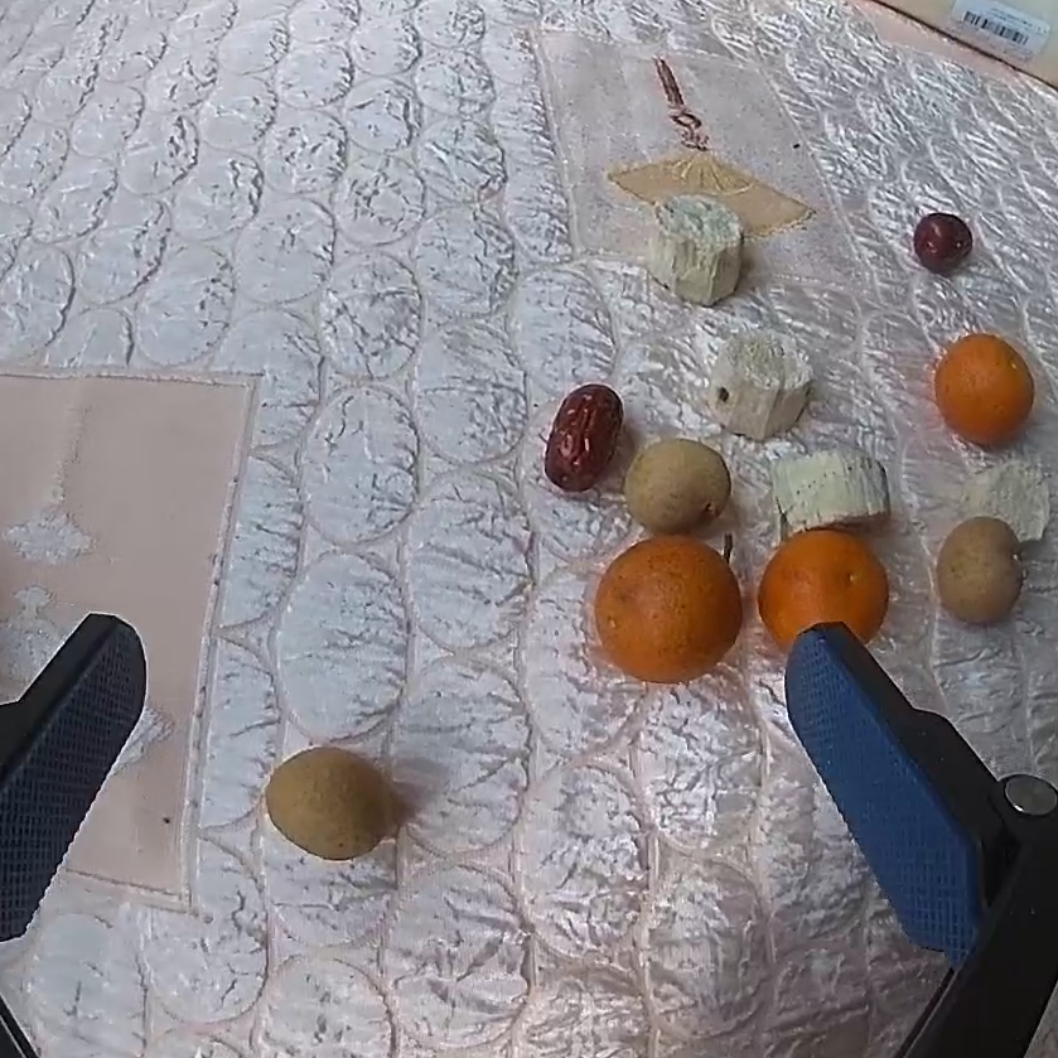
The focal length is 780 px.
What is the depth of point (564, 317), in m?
0.22
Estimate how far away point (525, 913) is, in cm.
14.2
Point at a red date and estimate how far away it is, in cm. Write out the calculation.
Position in the image: (583, 440)
Opposite edges: (569, 490), (597, 384)
Apparent span = √((597 − 569)² + (490 − 384)²) = 110 px
Actual span ≈ 2.8 cm
Depth = focal length × actual span / apparent span = 780 × 2.8 / 110 = 19.9 cm
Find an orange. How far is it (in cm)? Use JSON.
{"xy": [666, 605], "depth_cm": 15.3}
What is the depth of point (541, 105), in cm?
27.8
